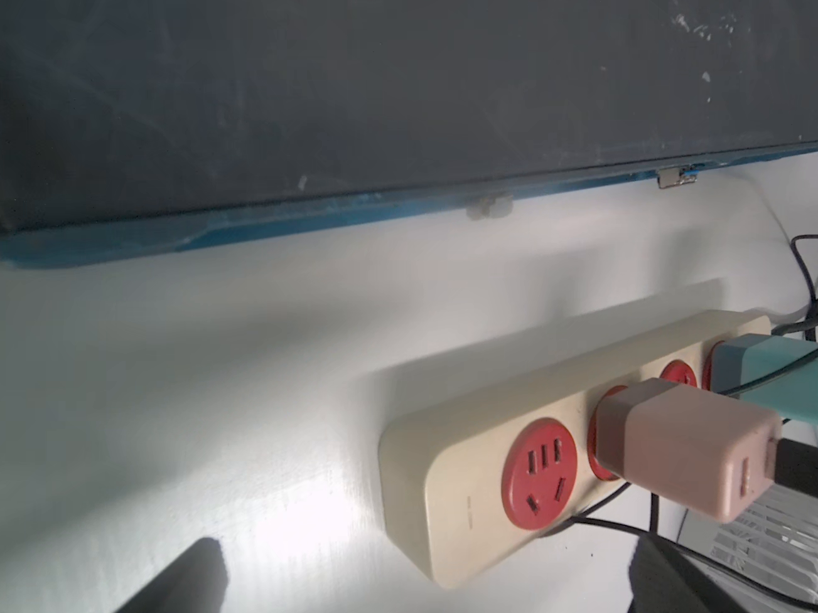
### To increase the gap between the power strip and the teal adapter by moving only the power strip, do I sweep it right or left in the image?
Left.

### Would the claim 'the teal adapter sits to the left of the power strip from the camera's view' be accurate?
No.

